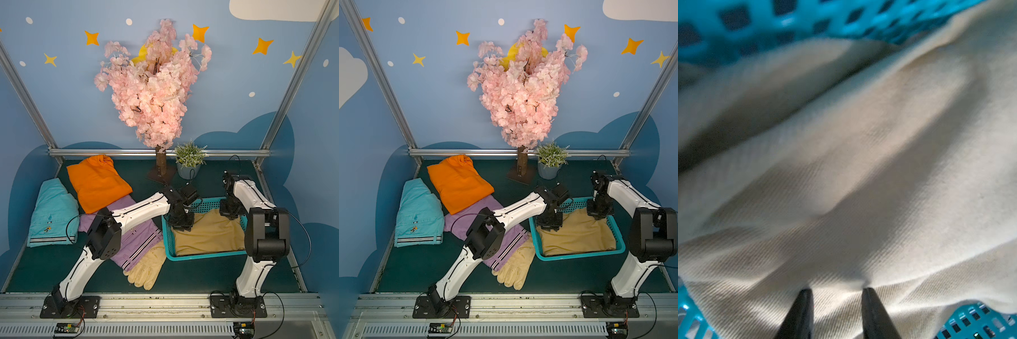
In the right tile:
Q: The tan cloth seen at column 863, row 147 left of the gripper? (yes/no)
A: no
